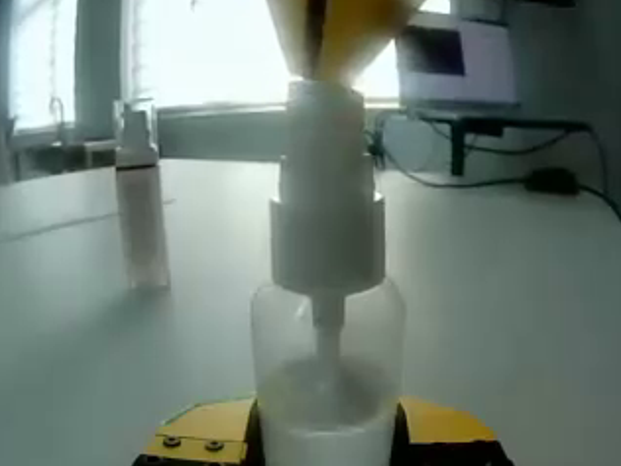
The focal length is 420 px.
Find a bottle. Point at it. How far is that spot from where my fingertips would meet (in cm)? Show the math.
Where the fingertips would meet: at (299, 383), depth: about 12.4 cm
Bottle: at (329, 321), depth: about 7.6 cm
Forward = object depth - fingertip depth = 7.6 - 12.4 = -4.8 cm
Right of the fingertips: about 0.7 cm
Down from the fingertips: about -3.2 cm
Distance = sqrt(forward^2 + right^2 + down^2) = sqrt((-4.8)^2 + 0.7^2 + (-3.2)^2) = 5.8 cm
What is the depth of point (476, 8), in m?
0.957
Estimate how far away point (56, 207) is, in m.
0.544
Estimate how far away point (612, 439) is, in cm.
10.4
